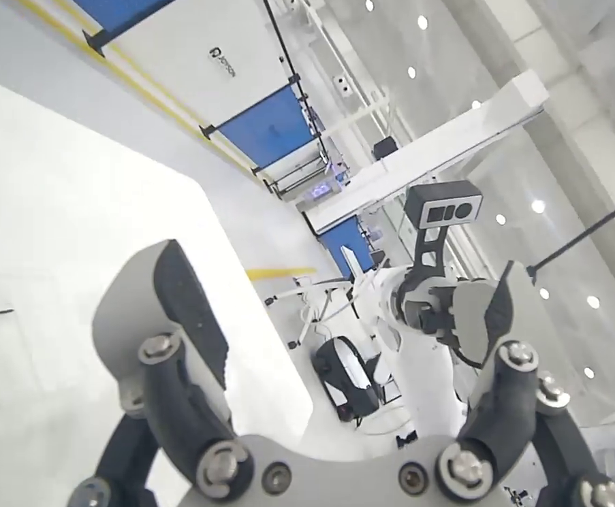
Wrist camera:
The estimated depth of the white wall panel located at <203, 68> from the camera is 2.55 m.
In the real scene, the white wall panel located at <203, 68> and pixel <517, 140> are separated by 5.03 m, point to point.
The distance of pixel <607, 295> from pixel <233, 103> is about 5.84 m.
Relative to the camera, pixel <357, 364> sits at a depth of 2.89 m.
Of pixel <397, 174> and pixel <233, 103>, the more remote from the camera is pixel <397, 174>.
Between pixel <35, 265> and pixel <272, 94>, the distance is 3.21 m.
Between pixel <517, 140> and pixel <272, 94>, the lens is nearest to pixel <272, 94>.
